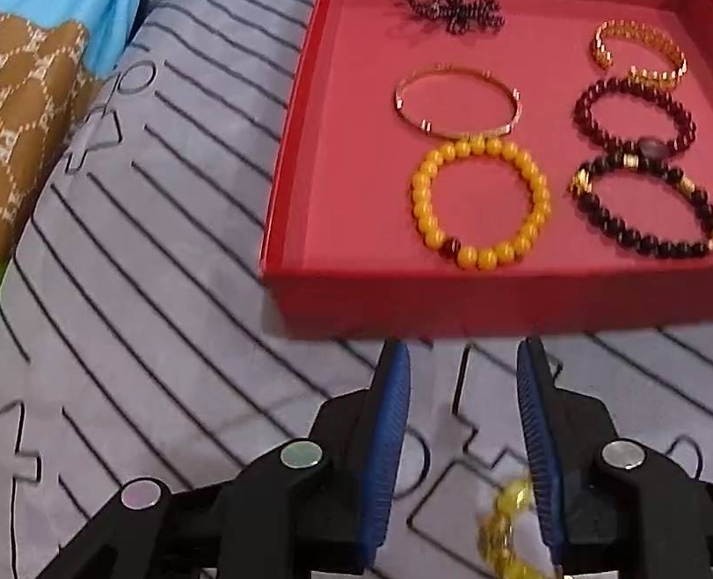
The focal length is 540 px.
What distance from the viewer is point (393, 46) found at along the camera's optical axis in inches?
10.68

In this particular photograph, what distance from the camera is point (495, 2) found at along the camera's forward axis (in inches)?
10.35

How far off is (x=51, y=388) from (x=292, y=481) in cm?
15.5

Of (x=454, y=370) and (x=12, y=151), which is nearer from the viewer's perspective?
(x=454, y=370)

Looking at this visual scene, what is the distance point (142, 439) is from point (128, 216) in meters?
0.10

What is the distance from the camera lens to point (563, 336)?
18.7 centimetres

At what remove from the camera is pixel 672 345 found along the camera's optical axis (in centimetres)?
18.0

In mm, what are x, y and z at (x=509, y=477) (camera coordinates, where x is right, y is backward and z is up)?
(48, -166, -63)

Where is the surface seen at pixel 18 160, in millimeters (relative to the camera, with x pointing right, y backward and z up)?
(-177, -233, 57)

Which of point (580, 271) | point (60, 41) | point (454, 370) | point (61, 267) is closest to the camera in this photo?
point (580, 271)

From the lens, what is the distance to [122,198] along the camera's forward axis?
228 millimetres

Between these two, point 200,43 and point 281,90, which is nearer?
point 281,90

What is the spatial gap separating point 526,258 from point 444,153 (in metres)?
0.06

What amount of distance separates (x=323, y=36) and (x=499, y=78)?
3.67 inches

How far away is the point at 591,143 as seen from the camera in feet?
0.76

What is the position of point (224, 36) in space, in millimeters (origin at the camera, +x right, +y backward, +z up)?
(-82, -285, 143)

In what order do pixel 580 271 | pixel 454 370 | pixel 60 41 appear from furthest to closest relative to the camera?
pixel 60 41
pixel 454 370
pixel 580 271

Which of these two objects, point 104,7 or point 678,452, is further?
point 104,7

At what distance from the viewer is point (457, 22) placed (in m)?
0.28

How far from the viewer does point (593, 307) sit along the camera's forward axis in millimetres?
165

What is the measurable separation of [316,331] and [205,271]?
5.5 centimetres

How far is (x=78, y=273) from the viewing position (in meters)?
0.21

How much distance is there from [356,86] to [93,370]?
0.18 m
